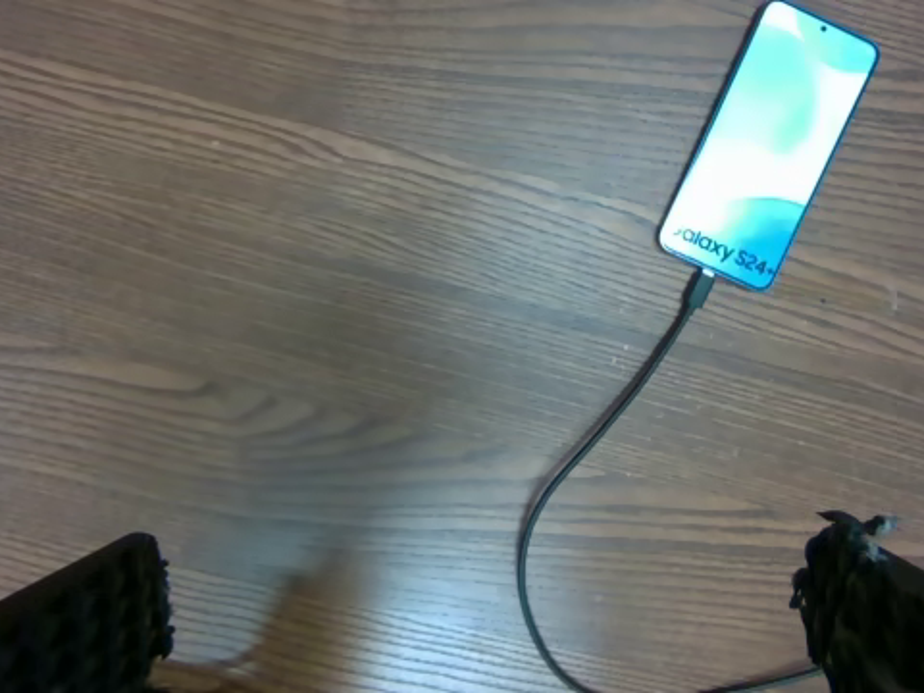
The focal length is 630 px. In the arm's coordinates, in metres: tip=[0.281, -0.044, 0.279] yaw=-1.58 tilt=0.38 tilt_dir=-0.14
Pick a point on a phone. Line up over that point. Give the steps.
Phone: at (805, 66)
Going straight down, the gripper lands at: (440, 364)
Error right in the picture ≈ 0.209 m
Error up in the picture ≈ 0.178 m
Picture right, in the arm's axes = (cos(yaw), sin(yaw)) = (cos(-1.58), sin(-1.58)) = (-0.009, -1.000)
Picture up, in the arm's axes = (-sin(yaw), cos(yaw)) = (1.000, -0.009)
Move = error right × picture right + error up × picture up = 0.209 × (-0.009, -1.000) + 0.178 × (1.000, -0.009) = (0.176, -0.211) m
Target = tip + move = (0.281, -0.044) + (0.176, -0.211) = (0.457, -0.255) m
Length of the move = √(0.176² + (-0.211)²) = 0.275 m
Lined up already (within 0.02 m)? 0.275 ≥ 0.02, so no
